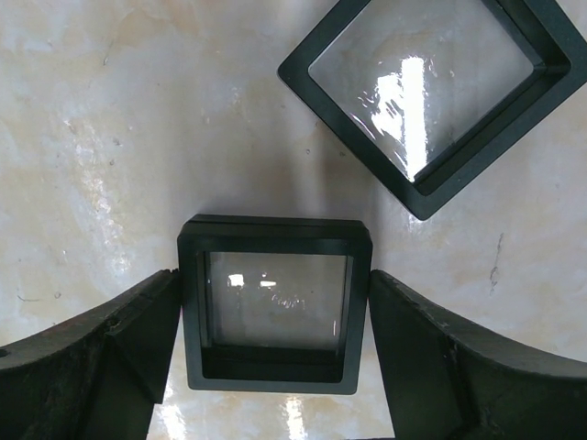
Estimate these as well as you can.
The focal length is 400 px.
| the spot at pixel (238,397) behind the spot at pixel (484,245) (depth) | 3.1 cm |
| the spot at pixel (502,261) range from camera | 16.1 cm |
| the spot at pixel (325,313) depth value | 17.1 cm |
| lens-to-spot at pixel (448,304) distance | 16.9 cm |
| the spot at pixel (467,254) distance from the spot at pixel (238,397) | 12.4 cm |
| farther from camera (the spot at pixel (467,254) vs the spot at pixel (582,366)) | The spot at pixel (467,254) |
